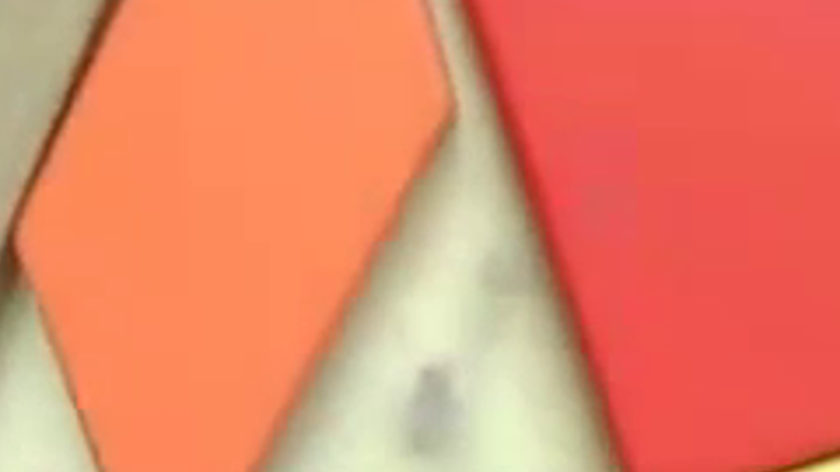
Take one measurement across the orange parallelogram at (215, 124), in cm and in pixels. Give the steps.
Real size ≈ 2.5 cm
Edge pixels: (89, 66), (400, 210)
Size in the image = √((400 − 89)² + (210 − 66)²) = 343 px
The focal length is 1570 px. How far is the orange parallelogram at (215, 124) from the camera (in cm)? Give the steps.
Depth = focal length × real size / size in the image = 1570 × 2.5 / 343 = 11.4 cm
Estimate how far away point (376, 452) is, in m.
0.13
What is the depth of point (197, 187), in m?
0.12
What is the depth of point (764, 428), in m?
0.12
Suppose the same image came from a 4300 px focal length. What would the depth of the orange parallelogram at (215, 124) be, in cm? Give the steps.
Depth = focal length × real size / size in the image = 4300 × 2.5 / 343 = 31.3 cm
